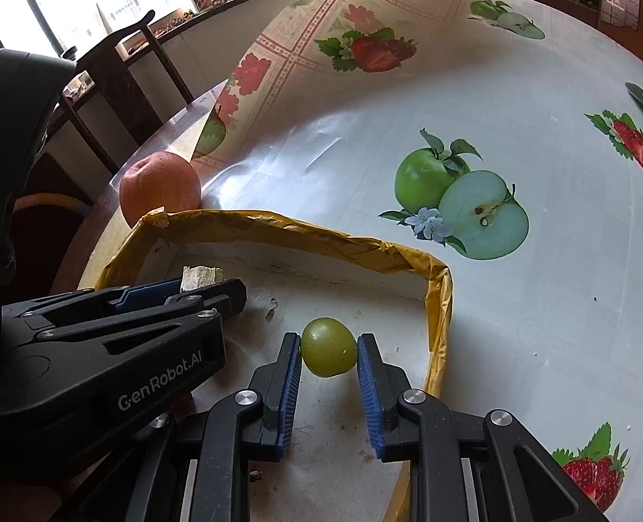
Depth reading at the surface at column 510, row 282? (Unit: mm)
136 mm.
Depth reading at the surface at column 231, row 446? (Unit: mm)
55 mm.
Depth reading at the surface at column 525, row 404? (Unit: mm)
105 mm.
Depth reading at the surface at column 110, row 229? (Unit: mm)
323 mm.
Depth reading at the surface at column 365, row 260? (Unit: mm)
137 mm.
Depth reading at the surface at column 227, row 334? (Unit: mm)
161 mm.
If you measured straight from the surface at column 365, row 260 to the surface at column 227, row 334 with a ruler, what would you get? (Unit: mm)
91 mm.
